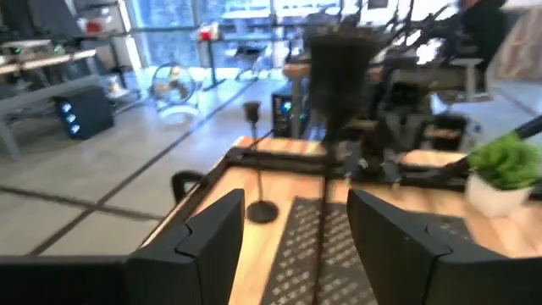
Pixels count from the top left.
How far back from the lens is the spot at pixel x=168, y=171? -> 2.84 metres
Find the distance between the spot at pixel x=234, y=100 and the spot at pixel x=171, y=24. -> 2.06 metres
How far does the camera sit from the spot at pixel x=251, y=216? -> 0.59 metres
What's the z-distance of the spot at pixel x=264, y=178 from the camera? -> 0.73 metres
What is the depth value of the spot at pixel x=408, y=106? -> 0.45 metres
Say whether the spot at pixel x=171, y=24 is located less than 10 metres from the camera that shot this. -> yes
